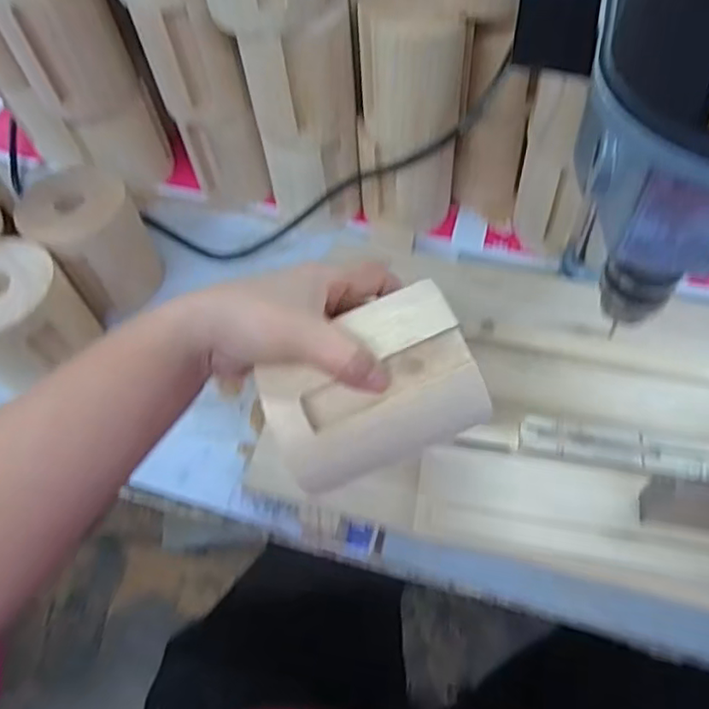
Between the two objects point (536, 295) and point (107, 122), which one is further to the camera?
point (107, 122)

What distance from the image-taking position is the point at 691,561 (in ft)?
1.214

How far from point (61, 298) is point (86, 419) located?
189 millimetres

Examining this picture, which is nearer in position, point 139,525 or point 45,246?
point 45,246

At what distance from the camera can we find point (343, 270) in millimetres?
325

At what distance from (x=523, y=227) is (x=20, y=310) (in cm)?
38.8

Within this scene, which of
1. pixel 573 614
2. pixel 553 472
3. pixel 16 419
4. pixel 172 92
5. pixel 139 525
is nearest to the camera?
pixel 16 419

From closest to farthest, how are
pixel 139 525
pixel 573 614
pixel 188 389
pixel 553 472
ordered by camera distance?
pixel 188 389, pixel 553 472, pixel 573 614, pixel 139 525

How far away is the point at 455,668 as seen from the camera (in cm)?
98.8

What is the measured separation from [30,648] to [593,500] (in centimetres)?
100.0

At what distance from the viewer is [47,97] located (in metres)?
0.486

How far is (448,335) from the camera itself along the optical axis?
29.5 cm

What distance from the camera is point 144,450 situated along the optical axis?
309 millimetres

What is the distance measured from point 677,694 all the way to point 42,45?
0.703 m

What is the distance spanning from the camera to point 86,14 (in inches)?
17.48

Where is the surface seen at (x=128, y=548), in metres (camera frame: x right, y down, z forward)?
(-0.377, 0.319, 1.102)

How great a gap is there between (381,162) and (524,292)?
5.92 inches

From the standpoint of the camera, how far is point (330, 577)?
503mm

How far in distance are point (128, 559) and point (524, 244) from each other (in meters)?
0.887

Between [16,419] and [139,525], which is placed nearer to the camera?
[16,419]

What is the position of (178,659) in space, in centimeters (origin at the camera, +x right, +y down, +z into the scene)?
(-13.5, 23.2, 51.8)

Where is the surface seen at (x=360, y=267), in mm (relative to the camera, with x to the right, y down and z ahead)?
(3, -48, 332)

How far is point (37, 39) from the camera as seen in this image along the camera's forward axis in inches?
17.35
